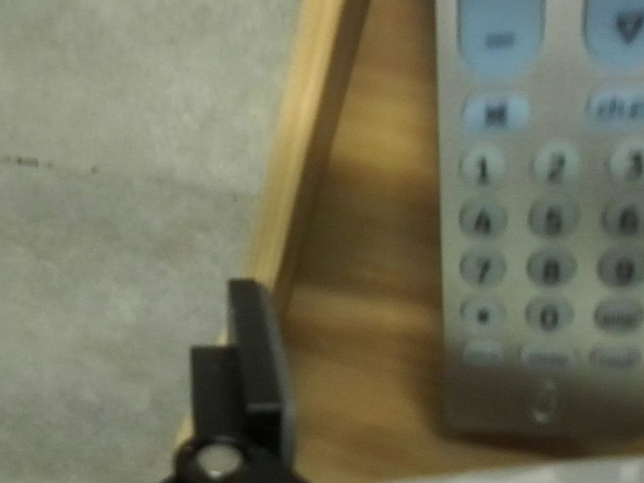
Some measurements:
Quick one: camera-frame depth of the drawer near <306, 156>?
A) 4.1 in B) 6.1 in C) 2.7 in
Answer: B
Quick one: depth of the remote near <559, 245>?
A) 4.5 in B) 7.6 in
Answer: B
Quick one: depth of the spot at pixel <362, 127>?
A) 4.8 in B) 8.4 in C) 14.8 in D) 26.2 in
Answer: B
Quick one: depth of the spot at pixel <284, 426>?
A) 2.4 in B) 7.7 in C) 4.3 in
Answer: C
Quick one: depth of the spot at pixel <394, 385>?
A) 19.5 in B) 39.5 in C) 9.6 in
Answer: C
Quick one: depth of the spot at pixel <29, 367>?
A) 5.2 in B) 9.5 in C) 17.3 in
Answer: C
